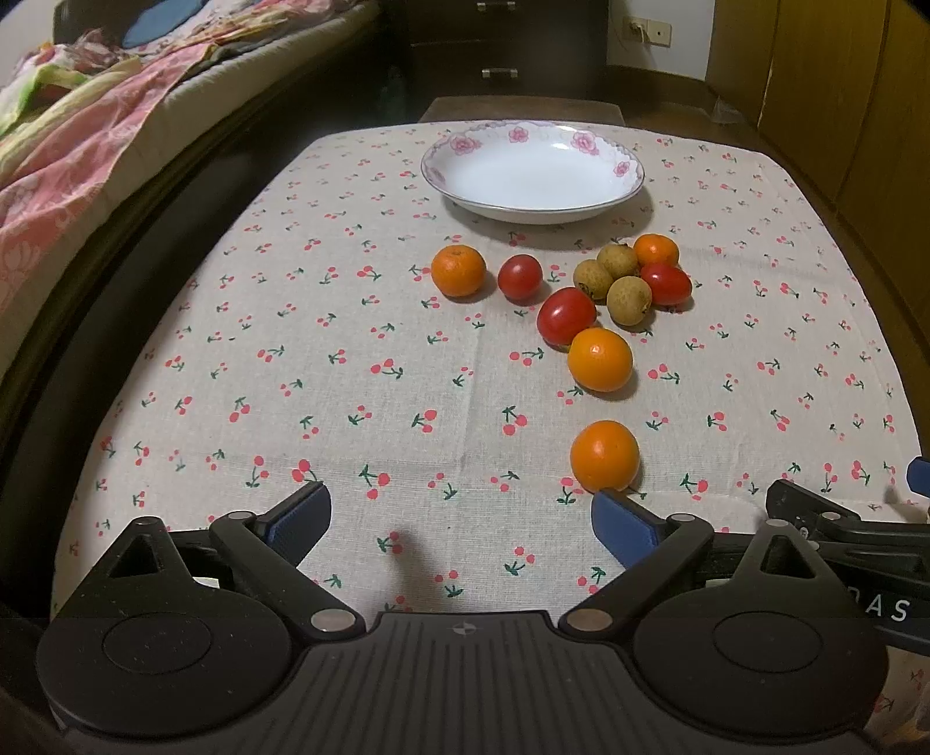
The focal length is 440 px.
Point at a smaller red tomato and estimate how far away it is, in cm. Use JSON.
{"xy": [521, 273], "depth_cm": 25.9}
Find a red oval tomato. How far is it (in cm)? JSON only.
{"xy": [567, 313], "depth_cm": 23.4}
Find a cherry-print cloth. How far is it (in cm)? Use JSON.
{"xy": [311, 352], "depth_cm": 26.1}
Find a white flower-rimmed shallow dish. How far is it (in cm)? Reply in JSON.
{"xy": [511, 171], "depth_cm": 36.3}
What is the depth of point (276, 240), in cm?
33.4
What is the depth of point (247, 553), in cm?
7.8
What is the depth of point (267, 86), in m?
0.44
